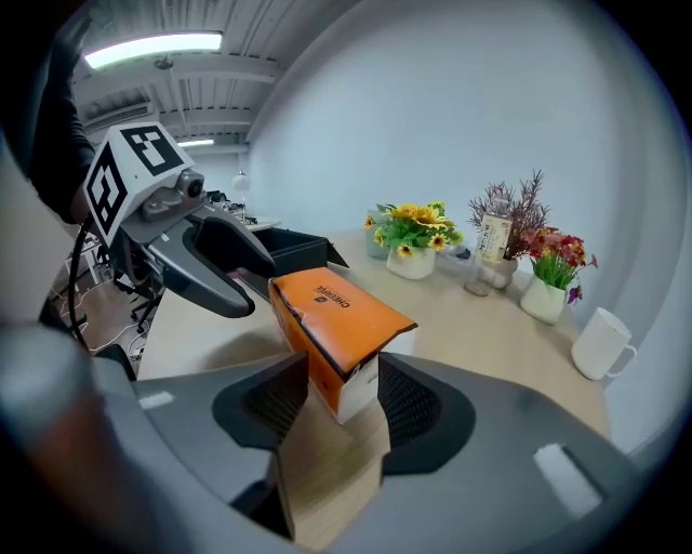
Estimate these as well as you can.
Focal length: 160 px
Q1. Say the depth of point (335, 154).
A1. In this image, the depth of point (335, 154) is roughly 118 centimetres.

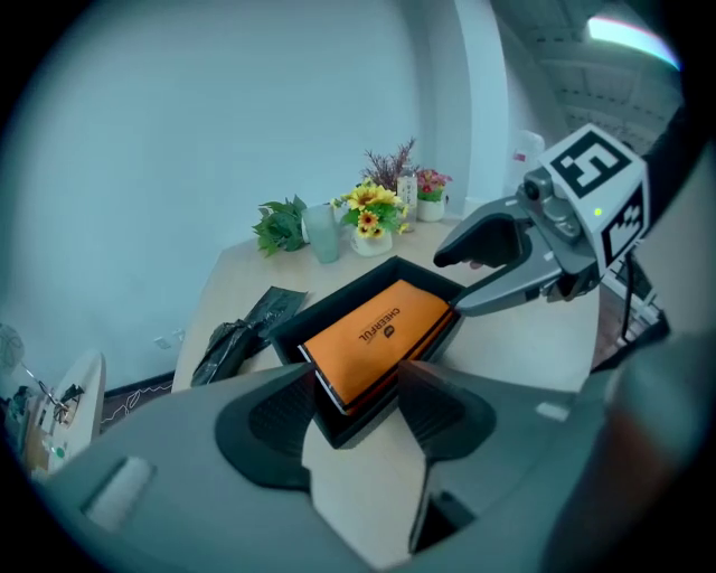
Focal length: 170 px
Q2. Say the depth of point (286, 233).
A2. In this image, the depth of point (286, 233) is roughly 51 centimetres.

